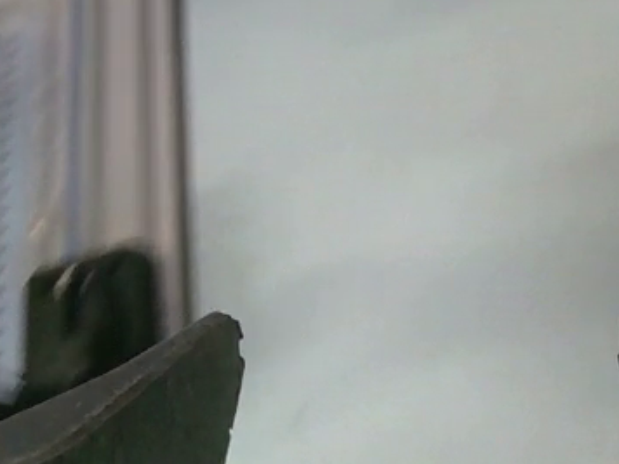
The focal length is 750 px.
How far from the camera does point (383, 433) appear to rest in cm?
28.1

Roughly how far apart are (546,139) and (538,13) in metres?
0.06

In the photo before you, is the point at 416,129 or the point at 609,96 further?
the point at 416,129

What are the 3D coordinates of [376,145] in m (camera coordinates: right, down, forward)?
(0.030, -0.037, 0.317)

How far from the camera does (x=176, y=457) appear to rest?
11.5cm

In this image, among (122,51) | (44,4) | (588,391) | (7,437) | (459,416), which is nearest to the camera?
(7,437)

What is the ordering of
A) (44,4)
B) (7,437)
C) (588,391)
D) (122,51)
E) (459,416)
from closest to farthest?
(7,437)
(588,391)
(459,416)
(122,51)
(44,4)

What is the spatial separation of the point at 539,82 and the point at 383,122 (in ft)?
0.22

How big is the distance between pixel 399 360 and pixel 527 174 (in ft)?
0.29

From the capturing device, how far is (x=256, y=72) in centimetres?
36.1

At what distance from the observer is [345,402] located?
29.2 cm

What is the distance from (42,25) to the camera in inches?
17.55

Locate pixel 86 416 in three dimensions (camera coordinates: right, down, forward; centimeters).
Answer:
(-2.6, 2.2, 9.5)

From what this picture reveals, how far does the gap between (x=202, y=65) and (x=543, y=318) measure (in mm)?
211

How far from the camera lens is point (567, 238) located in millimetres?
265

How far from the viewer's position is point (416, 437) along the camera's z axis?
10.77 inches

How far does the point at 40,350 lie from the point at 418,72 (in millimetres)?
201

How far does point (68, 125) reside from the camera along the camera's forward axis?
41.2cm

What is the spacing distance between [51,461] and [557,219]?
0.23 metres

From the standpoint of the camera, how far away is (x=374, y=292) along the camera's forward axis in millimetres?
299

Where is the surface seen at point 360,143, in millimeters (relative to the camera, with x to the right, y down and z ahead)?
(23, -38, 322)

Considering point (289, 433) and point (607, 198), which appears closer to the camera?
point (607, 198)

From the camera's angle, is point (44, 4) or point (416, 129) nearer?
point (416, 129)
